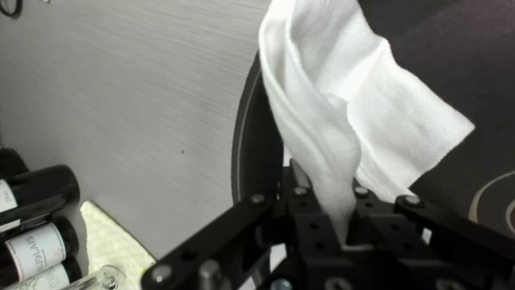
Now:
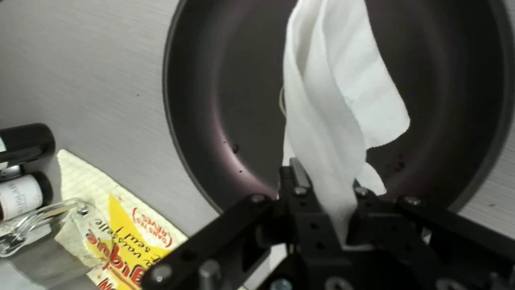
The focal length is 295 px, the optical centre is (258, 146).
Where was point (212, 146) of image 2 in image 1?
hidden
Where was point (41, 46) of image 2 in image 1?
[64, 74]
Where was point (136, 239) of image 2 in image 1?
out of view
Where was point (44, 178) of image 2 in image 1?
[69, 226]
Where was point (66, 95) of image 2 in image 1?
[92, 137]
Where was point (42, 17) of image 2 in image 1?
[64, 38]
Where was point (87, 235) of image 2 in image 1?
out of view
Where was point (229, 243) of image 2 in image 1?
on the gripper
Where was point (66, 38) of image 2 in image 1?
[92, 66]
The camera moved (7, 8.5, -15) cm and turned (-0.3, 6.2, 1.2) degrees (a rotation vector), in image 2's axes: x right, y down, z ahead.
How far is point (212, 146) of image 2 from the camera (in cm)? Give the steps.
In image 1: hidden, so can't triangulate
Estimated depth ≈ 37.5 cm
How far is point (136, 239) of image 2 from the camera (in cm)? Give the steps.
In image 1: out of view, so can't triangulate
Estimated depth ≈ 54.2 cm
